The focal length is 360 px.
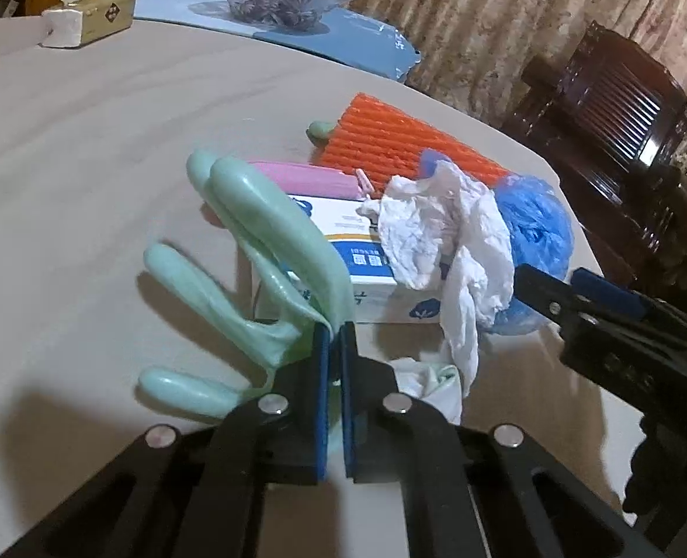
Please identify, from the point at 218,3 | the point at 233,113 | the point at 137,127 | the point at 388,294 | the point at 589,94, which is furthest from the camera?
the point at 589,94

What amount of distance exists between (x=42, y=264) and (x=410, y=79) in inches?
93.69

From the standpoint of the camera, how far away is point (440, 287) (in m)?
0.165

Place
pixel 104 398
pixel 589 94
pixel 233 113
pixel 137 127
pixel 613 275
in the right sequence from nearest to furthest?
1. pixel 104 398
2. pixel 137 127
3. pixel 233 113
4. pixel 613 275
5. pixel 589 94

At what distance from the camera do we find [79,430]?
0.103 metres

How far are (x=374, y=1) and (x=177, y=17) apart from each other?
2.072 m

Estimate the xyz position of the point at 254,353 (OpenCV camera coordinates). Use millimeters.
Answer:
(-35, 30, 136)

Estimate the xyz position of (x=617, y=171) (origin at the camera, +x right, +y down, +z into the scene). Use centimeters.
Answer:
(134.9, -48.8, 132.5)

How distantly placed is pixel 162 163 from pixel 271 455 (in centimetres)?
20.6

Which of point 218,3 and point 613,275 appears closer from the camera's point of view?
point 218,3

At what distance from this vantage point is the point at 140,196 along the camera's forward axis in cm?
18.5

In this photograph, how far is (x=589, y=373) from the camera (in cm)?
11.2

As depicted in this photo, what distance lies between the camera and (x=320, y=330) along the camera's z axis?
0.393 ft

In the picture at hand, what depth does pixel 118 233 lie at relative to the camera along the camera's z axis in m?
0.165

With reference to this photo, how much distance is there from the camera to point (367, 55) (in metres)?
0.500

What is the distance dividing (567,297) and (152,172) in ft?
0.802

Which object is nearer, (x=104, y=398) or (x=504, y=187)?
(x=104, y=398)

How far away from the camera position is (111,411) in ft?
0.375

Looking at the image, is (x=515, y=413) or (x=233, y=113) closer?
(x=515, y=413)

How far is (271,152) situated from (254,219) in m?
0.158

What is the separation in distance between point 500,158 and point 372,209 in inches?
11.74

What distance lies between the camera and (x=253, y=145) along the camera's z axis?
250 millimetres

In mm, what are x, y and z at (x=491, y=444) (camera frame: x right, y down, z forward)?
(32, 37, 69)
